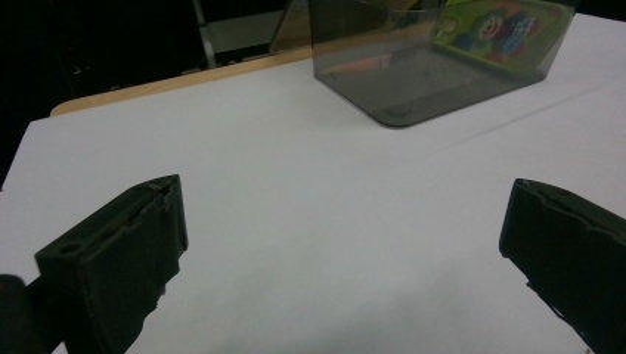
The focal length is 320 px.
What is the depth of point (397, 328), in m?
0.155
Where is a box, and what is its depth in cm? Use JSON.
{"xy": [422, 56], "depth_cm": 25.3}
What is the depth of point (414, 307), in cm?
16.3
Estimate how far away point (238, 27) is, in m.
1.625
